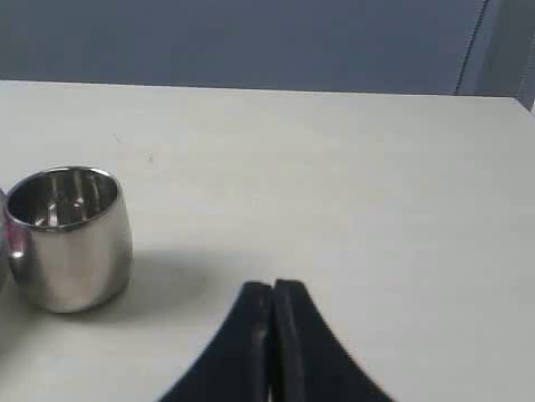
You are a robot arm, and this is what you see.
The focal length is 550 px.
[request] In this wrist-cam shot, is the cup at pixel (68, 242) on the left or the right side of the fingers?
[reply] Left.
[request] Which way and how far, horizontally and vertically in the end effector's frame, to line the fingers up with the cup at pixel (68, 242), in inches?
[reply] 4.6 inches left / 3.0 inches down.
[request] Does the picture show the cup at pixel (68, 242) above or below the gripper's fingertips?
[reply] Above.
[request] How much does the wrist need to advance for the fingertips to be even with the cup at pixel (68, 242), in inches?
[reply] 7.2 inches.
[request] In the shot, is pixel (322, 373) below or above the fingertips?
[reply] Below.
